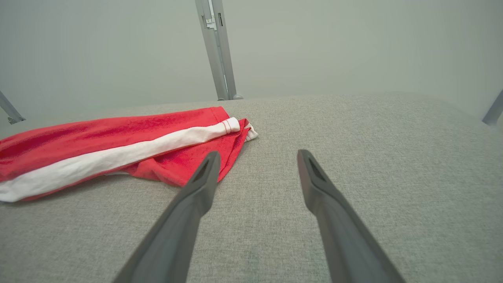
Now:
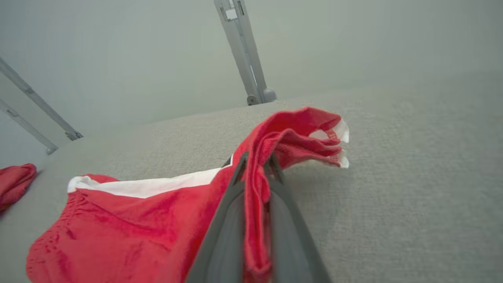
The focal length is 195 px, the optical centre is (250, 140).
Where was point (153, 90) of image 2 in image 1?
[122, 83]
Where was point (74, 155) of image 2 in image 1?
[30, 129]
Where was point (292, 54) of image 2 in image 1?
[261, 68]
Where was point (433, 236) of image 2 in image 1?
[349, 179]
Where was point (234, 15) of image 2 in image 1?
[213, 26]
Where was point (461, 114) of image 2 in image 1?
[377, 115]
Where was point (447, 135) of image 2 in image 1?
[365, 125]
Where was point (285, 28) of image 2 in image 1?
[257, 45]
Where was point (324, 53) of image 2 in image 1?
[287, 71]
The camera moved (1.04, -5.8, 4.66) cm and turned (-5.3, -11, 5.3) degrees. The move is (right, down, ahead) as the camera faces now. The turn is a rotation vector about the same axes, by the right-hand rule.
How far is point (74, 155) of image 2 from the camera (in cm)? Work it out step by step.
Same point in image 1: (30, 129)
Lens distortion: too large to triangulate
Depth by eye ≈ 43.1 cm
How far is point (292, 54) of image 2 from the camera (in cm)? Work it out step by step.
Same point in image 1: (261, 68)
Lens distortion: small
With the camera's turn undone = (261, 68) rotated by (5.3, 11, -5.3) degrees = (293, 42)
Parallax in y = 42 − 54 = -12 px
Pixels from centre = 42 − 140 = -98 px
Depth = (focal length × move down − pixels from centre × move ahead) / parallax = (195 × (-5.8) − (-98) × 4.66) / (-12) = (-1131 − (-456.68)) / (-12) = -674.32 / (-12) = 56.2 cm
